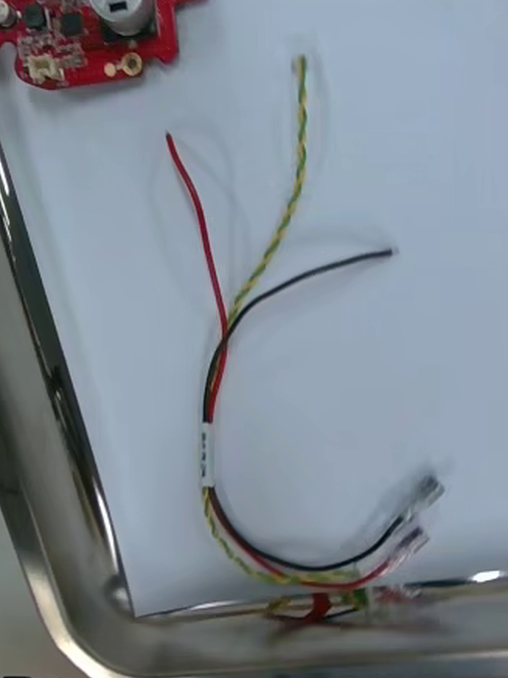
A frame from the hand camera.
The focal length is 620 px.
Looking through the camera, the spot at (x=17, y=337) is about 20.8 centimetres away.
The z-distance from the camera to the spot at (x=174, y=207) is 20.4 centimetres.
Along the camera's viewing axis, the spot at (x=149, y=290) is 21.0 centimetres out.
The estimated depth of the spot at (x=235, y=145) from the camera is 19.8 centimetres.
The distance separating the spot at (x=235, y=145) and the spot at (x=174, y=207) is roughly 2.7 centimetres.
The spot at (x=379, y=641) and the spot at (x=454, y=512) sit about 5.0 centimetres from each other.
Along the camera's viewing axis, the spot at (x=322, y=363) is 20.7 centimetres out.
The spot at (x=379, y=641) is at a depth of 20.0 centimetres.
